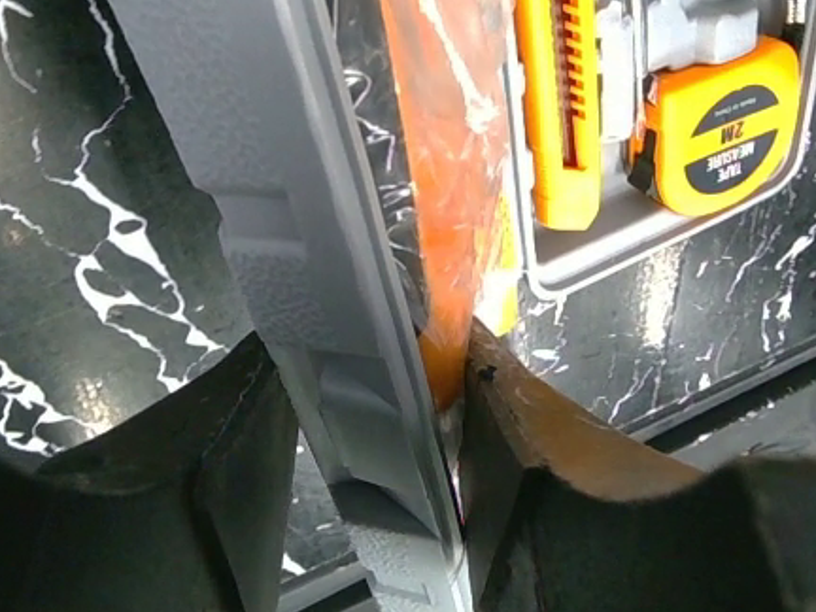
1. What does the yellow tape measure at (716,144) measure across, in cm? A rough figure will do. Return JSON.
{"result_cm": 6}
